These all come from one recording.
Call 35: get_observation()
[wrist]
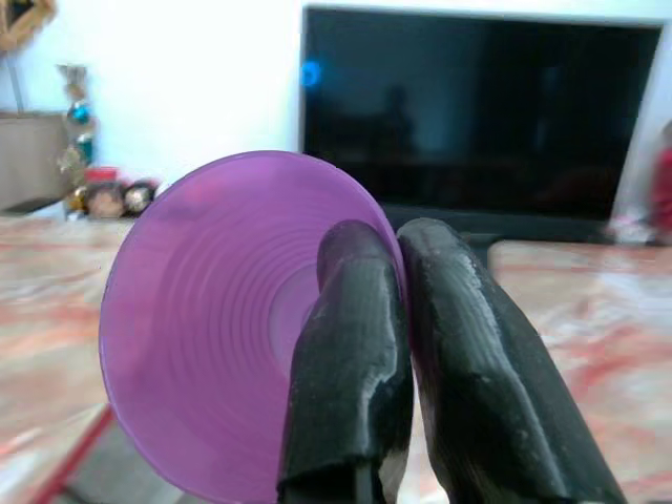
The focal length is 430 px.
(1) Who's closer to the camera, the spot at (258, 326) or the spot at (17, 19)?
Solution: The spot at (258, 326) sits closer.
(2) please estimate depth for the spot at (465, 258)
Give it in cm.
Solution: Around 7.2 cm.
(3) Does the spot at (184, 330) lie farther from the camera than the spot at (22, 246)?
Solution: No.
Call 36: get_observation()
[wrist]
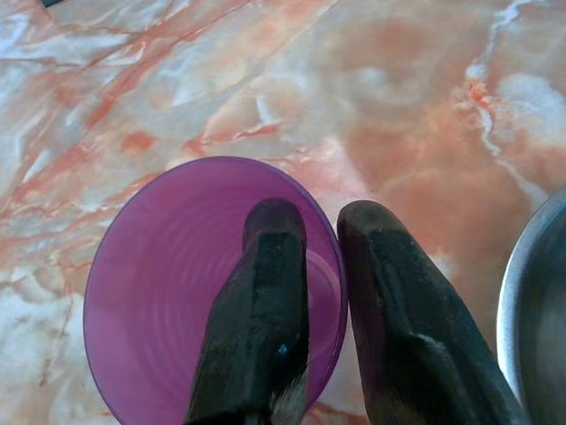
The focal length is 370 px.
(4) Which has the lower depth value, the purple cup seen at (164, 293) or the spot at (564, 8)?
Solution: Should be the purple cup seen at (164, 293).
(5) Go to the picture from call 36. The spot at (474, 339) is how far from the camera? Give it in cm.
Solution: Maybe 5.9 cm.
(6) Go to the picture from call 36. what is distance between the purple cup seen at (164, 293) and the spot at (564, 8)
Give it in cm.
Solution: Approximately 29.8 cm.
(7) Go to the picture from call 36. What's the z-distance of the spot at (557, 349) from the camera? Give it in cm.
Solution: I'd estimate 13.5 cm.
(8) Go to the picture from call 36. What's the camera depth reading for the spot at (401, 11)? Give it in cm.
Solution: It's about 26.9 cm away.
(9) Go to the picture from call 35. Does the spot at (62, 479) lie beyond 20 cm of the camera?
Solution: Yes.
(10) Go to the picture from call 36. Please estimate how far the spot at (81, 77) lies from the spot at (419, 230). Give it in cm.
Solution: Roughly 30.7 cm.
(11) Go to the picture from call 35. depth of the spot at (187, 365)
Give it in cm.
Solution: Roughly 11.8 cm.
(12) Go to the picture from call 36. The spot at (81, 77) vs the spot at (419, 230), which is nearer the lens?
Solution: The spot at (419, 230) is closest.
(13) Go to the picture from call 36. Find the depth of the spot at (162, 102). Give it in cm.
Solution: Maybe 27.3 cm.
